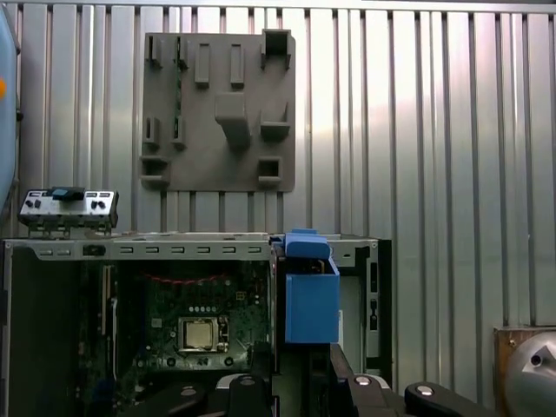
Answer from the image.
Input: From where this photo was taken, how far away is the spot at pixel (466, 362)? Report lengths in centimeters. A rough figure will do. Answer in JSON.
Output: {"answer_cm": 47}
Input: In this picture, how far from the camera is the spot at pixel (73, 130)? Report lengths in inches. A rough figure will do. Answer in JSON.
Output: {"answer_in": 18}
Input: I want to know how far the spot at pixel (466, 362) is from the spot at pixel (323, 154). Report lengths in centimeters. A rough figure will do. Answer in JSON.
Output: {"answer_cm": 35}
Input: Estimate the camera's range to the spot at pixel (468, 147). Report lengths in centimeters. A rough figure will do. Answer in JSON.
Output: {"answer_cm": 48}
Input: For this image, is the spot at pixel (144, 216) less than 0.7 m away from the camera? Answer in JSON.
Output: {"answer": true}
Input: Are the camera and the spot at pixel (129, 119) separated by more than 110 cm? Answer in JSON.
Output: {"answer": false}
